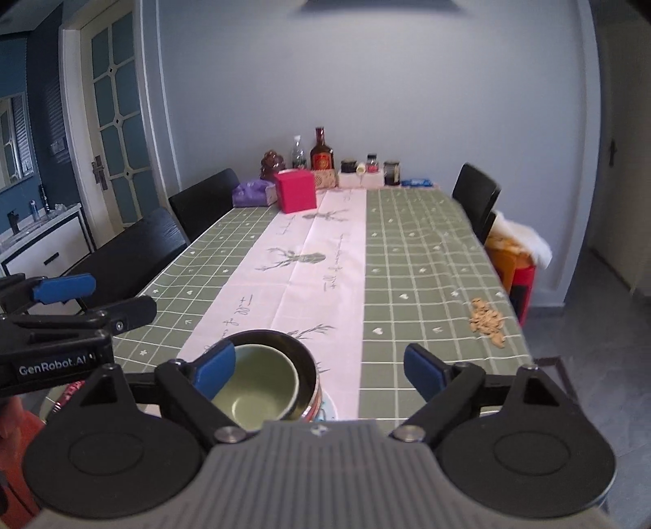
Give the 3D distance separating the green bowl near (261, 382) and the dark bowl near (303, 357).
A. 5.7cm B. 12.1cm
A

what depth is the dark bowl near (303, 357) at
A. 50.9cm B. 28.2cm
B

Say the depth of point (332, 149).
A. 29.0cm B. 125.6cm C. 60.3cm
B

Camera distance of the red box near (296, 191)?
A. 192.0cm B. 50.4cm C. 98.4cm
C

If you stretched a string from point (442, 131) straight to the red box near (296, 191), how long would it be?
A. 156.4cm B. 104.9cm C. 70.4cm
C

